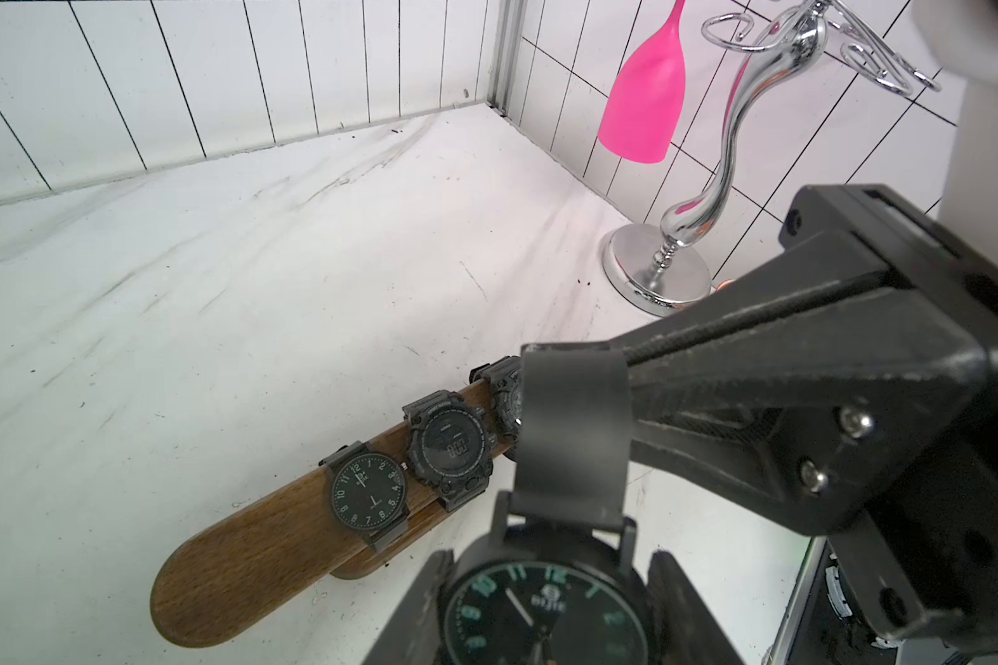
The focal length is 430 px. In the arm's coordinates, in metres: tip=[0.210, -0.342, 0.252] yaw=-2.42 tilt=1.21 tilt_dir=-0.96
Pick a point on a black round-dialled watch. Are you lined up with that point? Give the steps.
Black round-dialled watch: pixel (547, 631)
Spot straight below the gripper: (540, 568)
Offset right in the image ≈ -0.003 m
Offset up in the image ≈ -0.013 m
Image right, in the arm's axes = (cos(yaw), sin(yaw)) = (cos(-2.42), sin(-2.42)) = (-0.751, -0.661)
Image up, in the arm's axes = (-sin(yaw), cos(yaw)) = (0.661, -0.751)
Move = offset right · image right + offset up · image up = -0.003 · (-0.751, -0.661) + (-0.013) · (0.661, -0.751) = (-0.006, 0.012) m
New position = tip + move = (0.210, -0.342) + (-0.006, 0.012) = (0.204, -0.330) m
Length of the move = √((-0.006)² + 0.012²) = 0.013 m
Lined up (within 0.02 m)? 0.013 < 0.02, so yes
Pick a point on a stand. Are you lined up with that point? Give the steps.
Stand: pixel (243, 559)
Spot straight below the gripper: (540, 568)
Offset right in the image ≈ -0.104 m
Offset up in the image ≈ 0.033 m
Image right, in the arm's axes = (cos(yaw), sin(yaw)) = (cos(-2.42), sin(-2.42)) = (-0.751, -0.661)
Image up, in the arm's axes = (-sin(yaw), cos(yaw)) = (0.661, -0.751)
Move = offset right · image right + offset up · image up = -0.104 · (-0.751, -0.661) + 0.033 · (0.661, -0.751) = (0.100, 0.044) m
New position = tip + move = (0.210, -0.342) + (0.100, 0.044) = (0.310, -0.298) m
Length of the move = √(0.100² + 0.044²) = 0.109 m
Lined up (within 0.02 m)? 0.109 ≥ 0.02, so no
